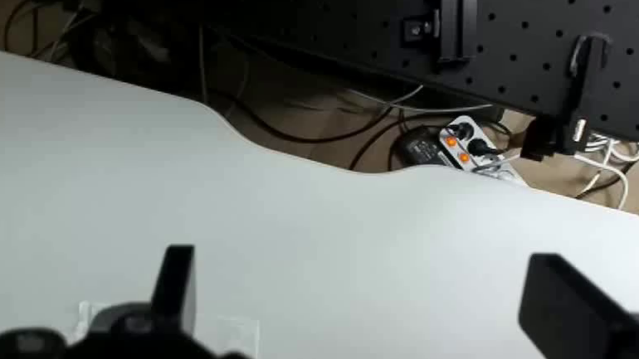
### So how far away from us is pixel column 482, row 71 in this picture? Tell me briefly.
Maybe 62.5 centimeters.

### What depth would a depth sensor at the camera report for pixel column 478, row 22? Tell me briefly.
62.1 centimeters from the camera.

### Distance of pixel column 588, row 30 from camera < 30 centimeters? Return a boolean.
false

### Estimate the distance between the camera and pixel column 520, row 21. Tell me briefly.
Depth: 61.8 centimeters.

